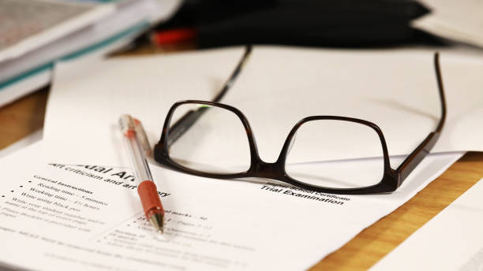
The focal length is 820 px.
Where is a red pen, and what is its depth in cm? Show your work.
Pixel: (143, 172)
Opposite edges: (125, 115), (160, 232)
Size in pixels = sqrt((160 - 125)^2 + (232 - 115)^2) = 122 px
Actual size ≈ 6.4 cm
Depth = focal length * actual size / size in pixels = 820 * 6.4 / 122 = 43.0 cm
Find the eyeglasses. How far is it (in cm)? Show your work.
Pixel: (298, 154)
Opposite edges: (161, 138), (424, 157)
Size in pixels = sqrt((424 - 161)^2 + (157 - 138)^2) = 264 px
Actual size ≈ 14.5 cm
Depth = focal length * actual size / size in pixels = 820 * 14.5 / 264 = 45.0 cm
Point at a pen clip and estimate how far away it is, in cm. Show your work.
Pixel: (142, 137)
Opposite edges: (135, 118), (149, 156)
Size in pixels = sqrt((149 - 135)^2 + (156 - 118)^2) = 40 px
Actual size ≈ 2.3 cm
Depth = focal length * actual size / size in pixels = 820 * 2.3 / 40 = 47.1 cm
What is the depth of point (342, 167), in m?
0.439
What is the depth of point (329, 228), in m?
0.392
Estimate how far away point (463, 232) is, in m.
0.389
